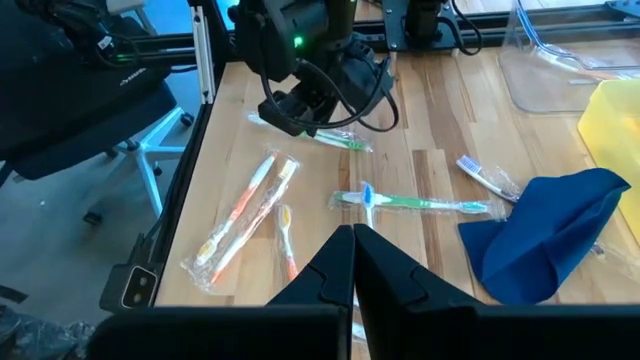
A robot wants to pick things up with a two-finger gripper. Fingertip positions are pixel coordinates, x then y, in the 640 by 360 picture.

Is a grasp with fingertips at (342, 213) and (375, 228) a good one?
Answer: No

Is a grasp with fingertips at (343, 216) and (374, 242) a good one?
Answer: No

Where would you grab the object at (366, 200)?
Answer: [[353, 194], [386, 209]]

